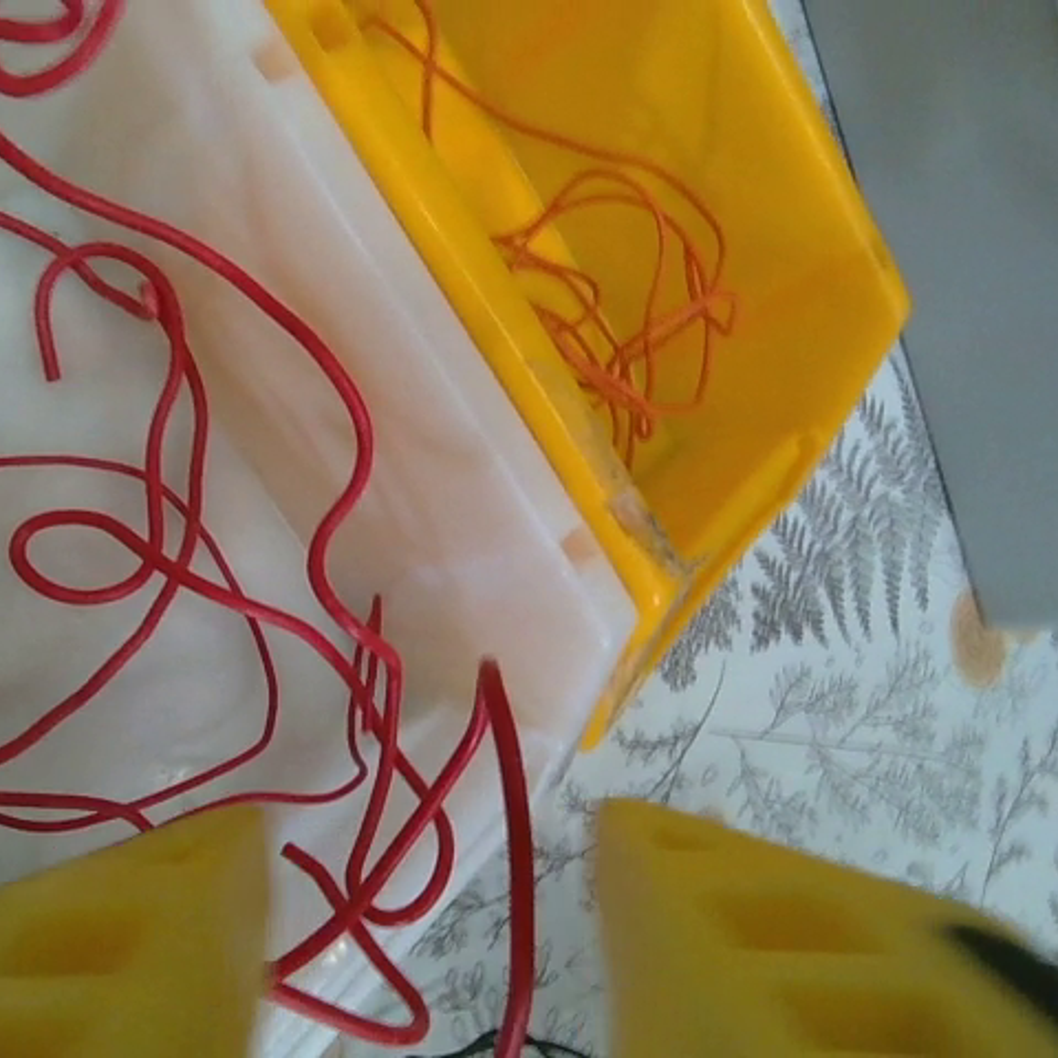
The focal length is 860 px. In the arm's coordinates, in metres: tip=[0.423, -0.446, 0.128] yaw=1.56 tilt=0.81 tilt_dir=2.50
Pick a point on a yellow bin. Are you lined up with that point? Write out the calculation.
Yellow bin: at (486, 111)
Where the gripper would land if lowered vertically: (171, 768)
Offset right in the picture ≈ 0.080 m
Offset up in the picture ≈ 0.176 m
Picture right, in the arm's axes = (cos(yaw), sin(yaw)) = (cos(1.56), sin(1.56)) = (0.011, 1.000)
Picture up, in the arm's axes = (-sin(yaw), cos(yaw)) = (-1.000, 0.011)
Move = offset right * picture right + offset up * picture up = 0.080 * (0.011, 1.000) + 0.176 * (-1.000, 0.011) = (-0.175, 0.082) m
Target = tip + move = (0.423, -0.446) + (-0.175, 0.082) = (0.248, -0.364) m
Distance to move = sqrt((-0.175)^2 + 0.082^2) = 0.193 m
Lined up (within 0.02 m)? 0.193 >= 0.02, so no
